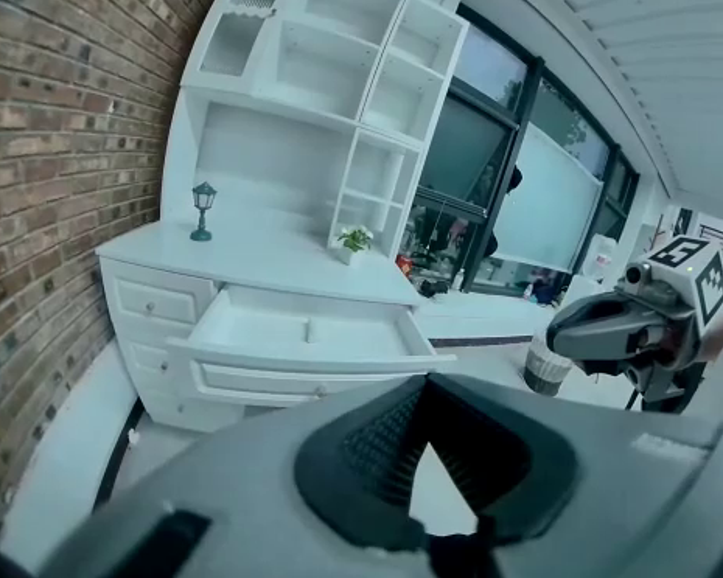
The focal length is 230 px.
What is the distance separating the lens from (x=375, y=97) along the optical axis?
2.925ft

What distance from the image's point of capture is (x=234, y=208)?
105.9 centimetres

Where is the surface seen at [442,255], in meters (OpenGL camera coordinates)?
(0.655, 0.271, -1.820)

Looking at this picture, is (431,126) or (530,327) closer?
(431,126)

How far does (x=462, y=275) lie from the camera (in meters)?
1.819

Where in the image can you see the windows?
[537, 173]

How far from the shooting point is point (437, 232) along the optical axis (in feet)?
5.632

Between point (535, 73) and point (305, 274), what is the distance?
2.240 metres

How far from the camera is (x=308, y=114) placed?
2.510ft

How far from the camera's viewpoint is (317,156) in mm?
1041

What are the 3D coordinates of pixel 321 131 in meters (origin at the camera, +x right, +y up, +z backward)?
(-0.221, 0.734, -0.985)

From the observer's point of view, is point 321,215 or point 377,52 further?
point 321,215

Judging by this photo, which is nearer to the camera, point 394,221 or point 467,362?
point 394,221

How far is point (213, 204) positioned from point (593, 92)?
9.930 ft

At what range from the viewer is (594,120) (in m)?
1.303

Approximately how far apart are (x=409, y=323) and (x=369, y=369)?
282mm

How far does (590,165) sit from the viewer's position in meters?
1.598

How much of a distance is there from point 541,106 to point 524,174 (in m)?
0.681
